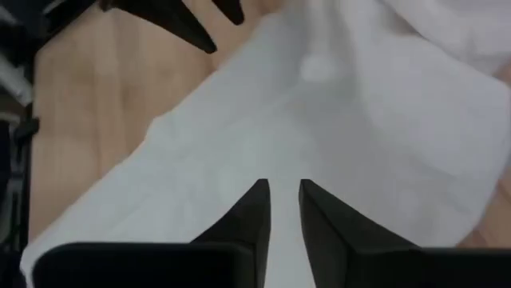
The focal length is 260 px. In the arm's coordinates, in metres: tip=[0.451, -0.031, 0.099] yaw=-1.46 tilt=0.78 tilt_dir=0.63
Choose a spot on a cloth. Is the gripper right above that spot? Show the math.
Cloth: at (386, 127)
Going straight down, the gripper lands at: (331, 205)
Gap right in the picture: about 0.046 m
Gap up in the picture: about 0.057 m
Picture right, in the arm's axes = (cos(yaw), sin(yaw)) = (cos(-1.46), sin(-1.46)) = (0.111, -0.994)
Picture up, in the arm's axes = (-sin(yaw), cos(yaw)) = (0.994, 0.111)
Move = gap right * picture right + gap up * picture up = 0.046 * (0.111, -0.994) + 0.057 * (0.994, 0.111) = (0.062, -0.039) m
Target = tip + move = (0.451, -0.031) + (0.062, -0.039) = (0.513, -0.070) m
Distance to move = sqrt(0.062^2 + (-0.039)^2) = 0.073 m
Lined up (within 0.02 m)? 0.073 >= 0.02, so no
